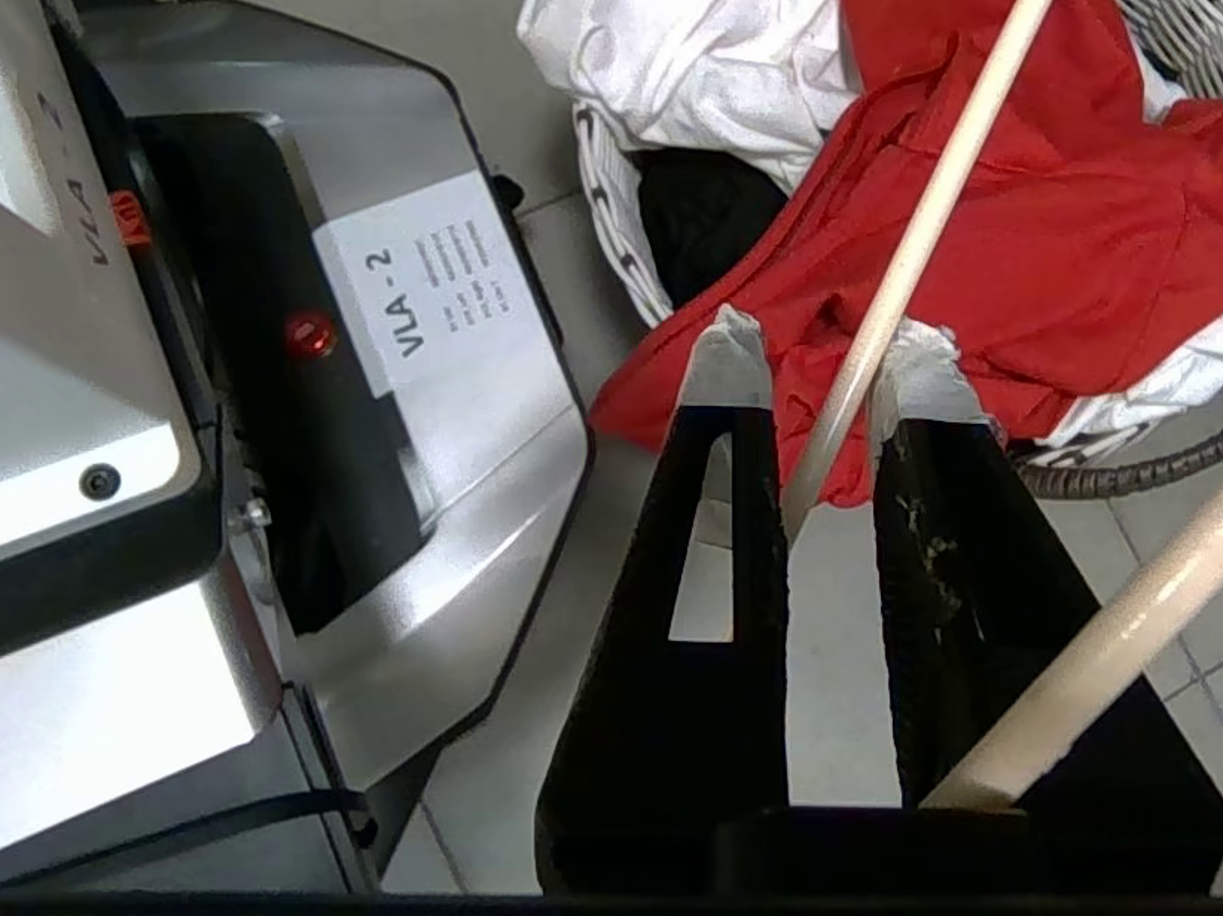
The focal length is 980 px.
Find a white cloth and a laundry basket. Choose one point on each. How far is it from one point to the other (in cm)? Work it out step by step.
White cloth: pixel (677, 26), depth ≈ 47.0 cm
Laundry basket: pixel (1180, 14), depth ≈ 53.9 cm
Offset in the image plane ≈ 27.9 cm
Depth offset = 53.9 - 47.0 = 6.9 cm
Distance = √(offset in the image plane² + depth offset²) = √(27.9² + 6.9²) = 28.7 cm
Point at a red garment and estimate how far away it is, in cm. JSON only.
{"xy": [1107, 229], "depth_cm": 41.0}
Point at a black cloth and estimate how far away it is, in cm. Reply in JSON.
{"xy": [710, 197], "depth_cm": 52.0}
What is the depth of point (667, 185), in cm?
53.0
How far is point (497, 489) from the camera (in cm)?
52.2
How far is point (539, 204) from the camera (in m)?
0.791
